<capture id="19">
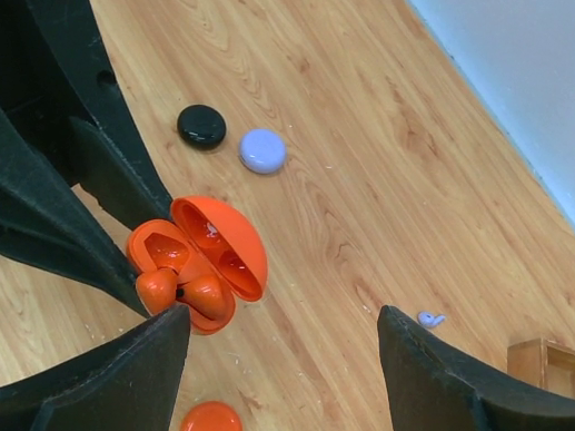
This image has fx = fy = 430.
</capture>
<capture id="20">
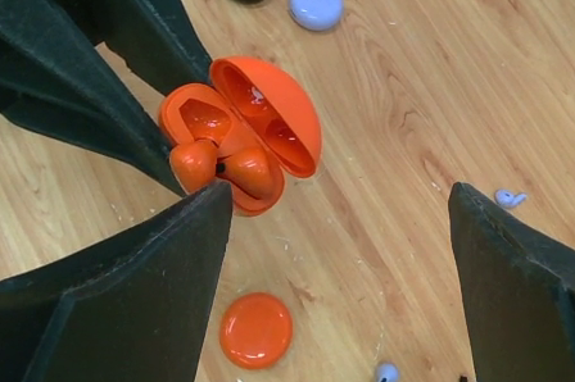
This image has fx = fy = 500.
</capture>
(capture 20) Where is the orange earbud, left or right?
left

